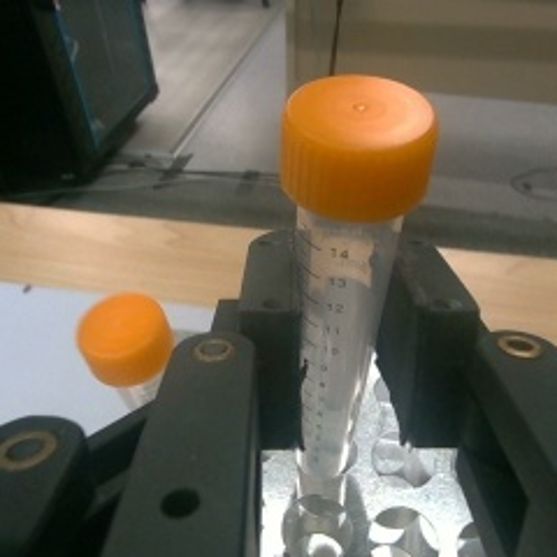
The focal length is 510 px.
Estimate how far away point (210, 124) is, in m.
1.902
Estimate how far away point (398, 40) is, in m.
1.217
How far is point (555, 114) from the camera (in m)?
2.002
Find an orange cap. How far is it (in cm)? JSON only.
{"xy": [358, 121], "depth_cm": 5.9}
